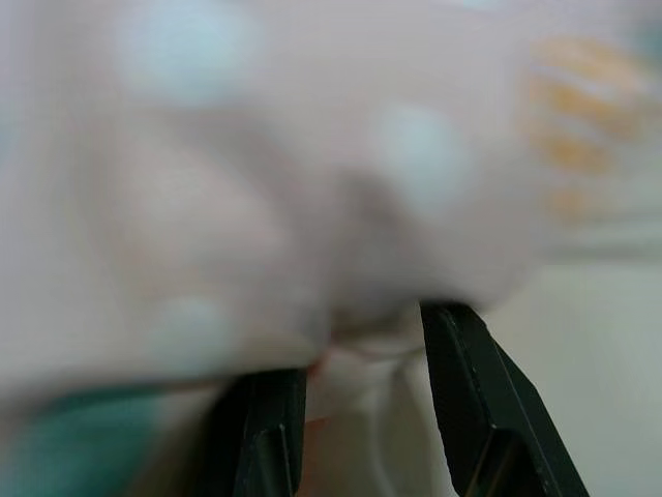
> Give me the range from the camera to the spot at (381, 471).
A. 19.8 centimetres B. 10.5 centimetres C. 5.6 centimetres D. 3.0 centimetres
B.
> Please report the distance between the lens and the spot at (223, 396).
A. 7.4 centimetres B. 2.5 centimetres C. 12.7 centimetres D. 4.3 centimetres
A.
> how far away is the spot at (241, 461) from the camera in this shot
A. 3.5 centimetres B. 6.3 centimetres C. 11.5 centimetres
B.
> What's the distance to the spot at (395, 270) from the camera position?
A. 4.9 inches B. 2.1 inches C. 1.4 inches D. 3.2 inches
D.
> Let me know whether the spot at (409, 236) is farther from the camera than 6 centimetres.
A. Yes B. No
A.
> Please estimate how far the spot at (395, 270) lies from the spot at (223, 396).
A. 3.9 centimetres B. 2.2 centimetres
A.
